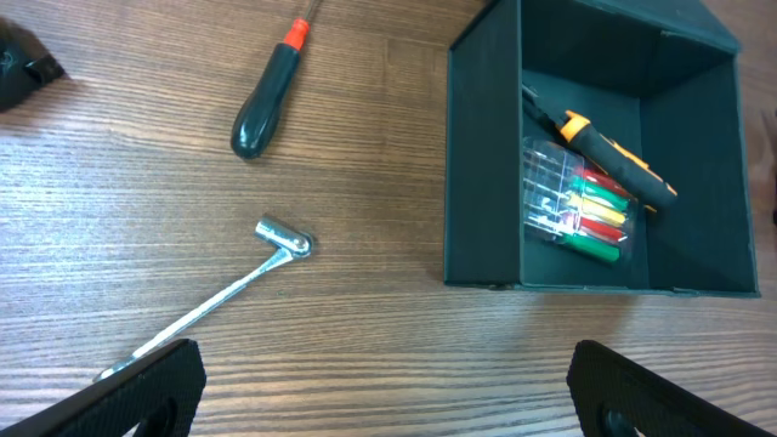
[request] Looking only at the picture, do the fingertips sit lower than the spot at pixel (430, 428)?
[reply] No
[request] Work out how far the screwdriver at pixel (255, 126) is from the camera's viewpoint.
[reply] Around 8.9 inches
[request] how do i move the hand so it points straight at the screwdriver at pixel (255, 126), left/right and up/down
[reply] Left 3.0 inches, up 0.8 inches
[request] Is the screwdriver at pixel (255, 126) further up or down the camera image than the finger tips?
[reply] Up
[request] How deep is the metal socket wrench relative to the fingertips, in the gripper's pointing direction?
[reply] Around 5.1 inches
